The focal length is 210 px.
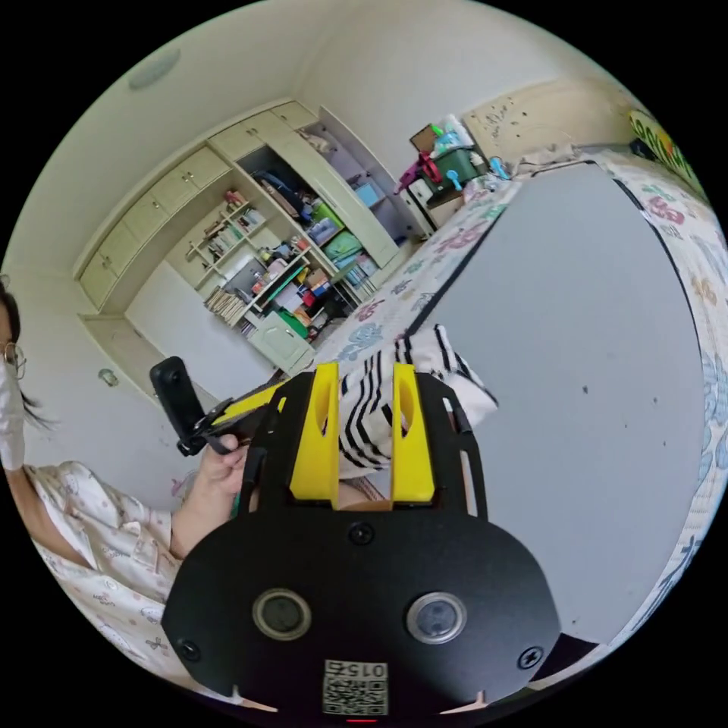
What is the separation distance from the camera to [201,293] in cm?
264.8

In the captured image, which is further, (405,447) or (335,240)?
(335,240)

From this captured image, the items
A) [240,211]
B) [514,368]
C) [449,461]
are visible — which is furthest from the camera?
[240,211]

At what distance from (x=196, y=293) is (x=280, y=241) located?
1.574 m

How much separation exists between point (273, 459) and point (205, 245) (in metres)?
3.889

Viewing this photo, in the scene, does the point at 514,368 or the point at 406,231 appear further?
the point at 406,231

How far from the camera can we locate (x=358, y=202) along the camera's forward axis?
262.2 centimetres

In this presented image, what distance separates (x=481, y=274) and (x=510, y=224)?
0.355m

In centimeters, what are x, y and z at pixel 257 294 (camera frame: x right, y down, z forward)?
(-149.3, -106.8, 265.0)

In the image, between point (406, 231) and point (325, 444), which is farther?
point (406, 231)

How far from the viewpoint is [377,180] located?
257.9cm

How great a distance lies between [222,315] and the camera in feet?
7.861

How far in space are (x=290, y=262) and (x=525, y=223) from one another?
2.969 m

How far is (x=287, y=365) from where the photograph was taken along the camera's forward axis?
9.744ft

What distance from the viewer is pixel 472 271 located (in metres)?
0.500

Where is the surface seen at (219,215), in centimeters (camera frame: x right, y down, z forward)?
(-230.3, -246.0, 238.0)

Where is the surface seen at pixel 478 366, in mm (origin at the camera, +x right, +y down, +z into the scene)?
(173, -8, 304)

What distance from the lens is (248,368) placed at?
10.875 ft

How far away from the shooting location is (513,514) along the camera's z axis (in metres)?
0.155

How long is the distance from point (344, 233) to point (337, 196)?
0.581 meters

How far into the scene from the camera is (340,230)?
271.4 centimetres

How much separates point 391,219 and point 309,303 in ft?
6.439

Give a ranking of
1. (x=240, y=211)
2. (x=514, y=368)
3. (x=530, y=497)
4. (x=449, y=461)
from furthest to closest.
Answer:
(x=240, y=211) → (x=514, y=368) → (x=530, y=497) → (x=449, y=461)
